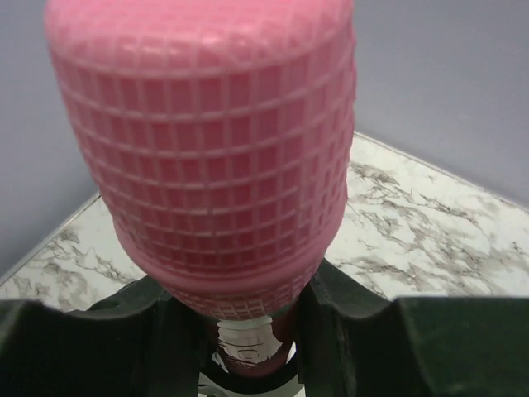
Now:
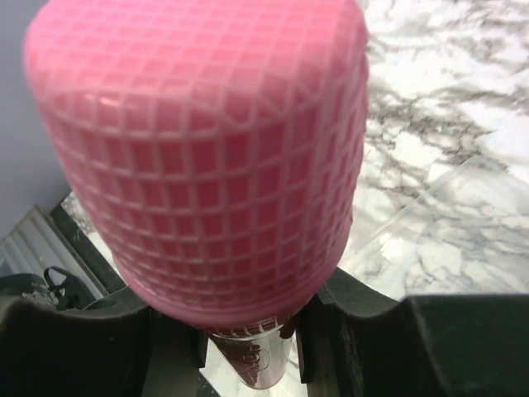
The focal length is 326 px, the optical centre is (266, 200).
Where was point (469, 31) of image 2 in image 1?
[374, 207]
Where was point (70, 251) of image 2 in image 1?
out of view
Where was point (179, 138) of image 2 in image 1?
moved
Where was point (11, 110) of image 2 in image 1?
out of view
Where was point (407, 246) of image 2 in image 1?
out of view
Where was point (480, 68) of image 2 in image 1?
[384, 243]
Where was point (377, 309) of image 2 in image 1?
on the gripper
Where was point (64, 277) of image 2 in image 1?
out of view
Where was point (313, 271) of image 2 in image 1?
on the gripper
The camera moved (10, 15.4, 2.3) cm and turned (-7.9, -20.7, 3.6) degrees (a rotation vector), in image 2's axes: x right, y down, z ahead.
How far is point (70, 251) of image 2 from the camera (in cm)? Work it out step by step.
Match in image 1: out of view, so can't triangulate
Estimated depth ≈ 51.5 cm
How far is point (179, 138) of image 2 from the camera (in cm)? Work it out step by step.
Match in image 1: it moved, so can't triangulate
Estimated depth ≈ 4.3 cm
